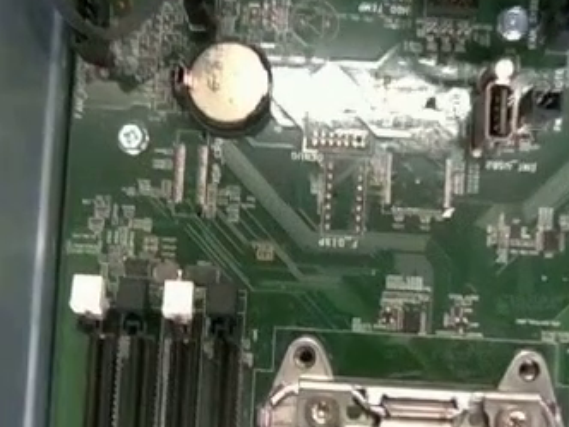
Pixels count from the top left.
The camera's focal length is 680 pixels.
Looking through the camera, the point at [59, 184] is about 6.8 inches away.
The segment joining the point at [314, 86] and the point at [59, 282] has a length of 3.2 inches.
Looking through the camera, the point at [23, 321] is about 6.2 inches away.
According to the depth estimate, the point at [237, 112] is 6.7 inches from the camera.
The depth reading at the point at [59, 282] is 6.7 inches.
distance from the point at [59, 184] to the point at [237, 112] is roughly 1.9 inches
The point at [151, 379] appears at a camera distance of 6.4 inches.
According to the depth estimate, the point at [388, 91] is 6.9 inches from the camera.
